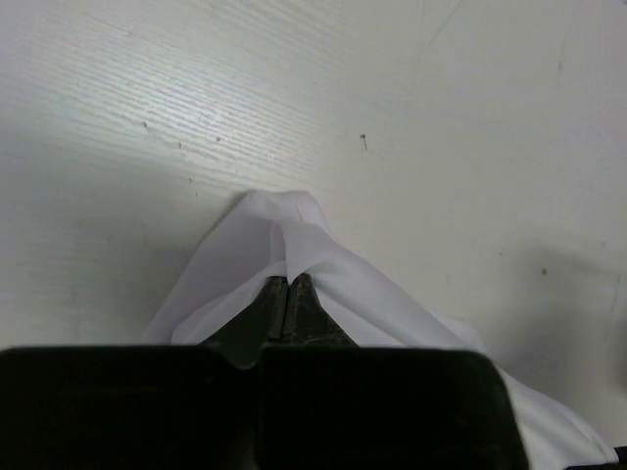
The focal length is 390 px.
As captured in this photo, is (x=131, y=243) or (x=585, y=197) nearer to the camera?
(x=131, y=243)

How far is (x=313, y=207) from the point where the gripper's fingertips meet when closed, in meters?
0.094

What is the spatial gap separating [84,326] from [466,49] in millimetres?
290

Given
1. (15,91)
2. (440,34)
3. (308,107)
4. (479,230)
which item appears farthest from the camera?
(479,230)

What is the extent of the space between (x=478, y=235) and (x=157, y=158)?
23.1 cm

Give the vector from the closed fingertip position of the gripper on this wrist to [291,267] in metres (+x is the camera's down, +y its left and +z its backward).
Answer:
(-0.001, 0.003, -0.061)

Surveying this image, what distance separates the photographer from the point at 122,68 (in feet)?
0.619

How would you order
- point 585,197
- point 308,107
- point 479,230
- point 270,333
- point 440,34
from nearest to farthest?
point 270,333 → point 308,107 → point 440,34 → point 479,230 → point 585,197

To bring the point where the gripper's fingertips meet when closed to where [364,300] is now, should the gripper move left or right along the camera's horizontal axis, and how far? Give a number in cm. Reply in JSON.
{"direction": "right", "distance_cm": 4.4}

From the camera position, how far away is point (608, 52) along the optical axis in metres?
0.301

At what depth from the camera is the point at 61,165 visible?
0.187 meters

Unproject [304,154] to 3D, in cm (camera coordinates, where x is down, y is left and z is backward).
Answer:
(-5.0, 0.1, -23.0)

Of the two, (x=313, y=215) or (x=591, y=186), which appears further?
(x=591, y=186)

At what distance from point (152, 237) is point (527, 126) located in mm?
275

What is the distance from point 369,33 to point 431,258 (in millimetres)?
155

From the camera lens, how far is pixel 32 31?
17.4 cm

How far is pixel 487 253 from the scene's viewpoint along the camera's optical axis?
0.297 metres

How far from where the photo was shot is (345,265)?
0.803 ft

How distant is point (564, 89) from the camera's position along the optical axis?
293 millimetres

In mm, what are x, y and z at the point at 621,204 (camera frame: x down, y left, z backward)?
(-31, -285, -343)

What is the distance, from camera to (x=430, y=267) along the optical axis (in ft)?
0.918

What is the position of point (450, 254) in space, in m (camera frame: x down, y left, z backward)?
(0.011, -0.107, -0.284)

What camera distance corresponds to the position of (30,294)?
19.3 cm

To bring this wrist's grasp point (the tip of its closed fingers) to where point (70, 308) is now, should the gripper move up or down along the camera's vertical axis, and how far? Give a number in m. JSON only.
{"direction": "down", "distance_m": 0.020}

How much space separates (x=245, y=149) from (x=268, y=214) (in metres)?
0.039

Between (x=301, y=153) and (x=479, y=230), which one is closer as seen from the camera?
(x=301, y=153)

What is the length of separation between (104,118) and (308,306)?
153 millimetres
